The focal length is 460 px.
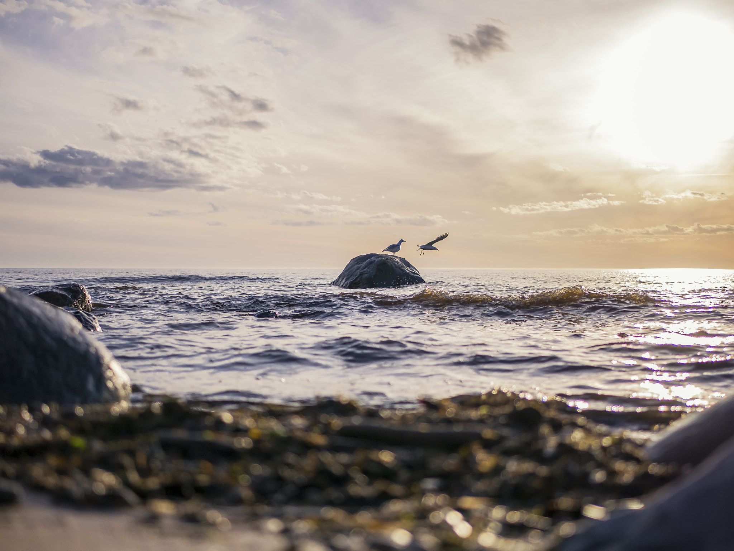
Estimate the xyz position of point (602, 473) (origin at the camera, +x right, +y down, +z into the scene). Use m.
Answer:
(1.23, 1.04, 2.44)

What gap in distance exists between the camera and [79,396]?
12.4 feet

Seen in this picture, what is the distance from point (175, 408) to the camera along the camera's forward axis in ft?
11.0

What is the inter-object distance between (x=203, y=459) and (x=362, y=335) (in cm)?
586

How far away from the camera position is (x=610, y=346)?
281 inches

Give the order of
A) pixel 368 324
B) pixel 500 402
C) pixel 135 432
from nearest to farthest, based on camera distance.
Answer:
pixel 135 432 → pixel 500 402 → pixel 368 324

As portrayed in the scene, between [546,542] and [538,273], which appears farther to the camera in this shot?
[538,273]

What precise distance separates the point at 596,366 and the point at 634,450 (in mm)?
3222

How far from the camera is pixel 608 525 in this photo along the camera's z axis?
67.2 inches

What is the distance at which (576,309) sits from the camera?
41.6ft

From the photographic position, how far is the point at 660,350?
676 centimetres

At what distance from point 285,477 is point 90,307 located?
475 inches

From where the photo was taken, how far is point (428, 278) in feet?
110

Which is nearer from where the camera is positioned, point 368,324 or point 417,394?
point 417,394

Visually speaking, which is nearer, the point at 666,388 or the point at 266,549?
the point at 266,549

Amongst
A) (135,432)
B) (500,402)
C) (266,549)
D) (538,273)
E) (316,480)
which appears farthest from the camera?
(538,273)

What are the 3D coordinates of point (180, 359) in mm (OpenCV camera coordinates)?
(-2524, 1137, 6285)

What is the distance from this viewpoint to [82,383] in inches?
152

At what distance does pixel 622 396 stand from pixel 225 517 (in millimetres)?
4006

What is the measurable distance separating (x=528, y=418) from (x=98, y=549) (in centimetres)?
267

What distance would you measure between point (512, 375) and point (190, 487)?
4.20m

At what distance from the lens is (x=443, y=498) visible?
2121 mm

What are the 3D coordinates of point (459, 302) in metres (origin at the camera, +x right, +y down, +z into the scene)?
(2.86, 0.85, 14.39)
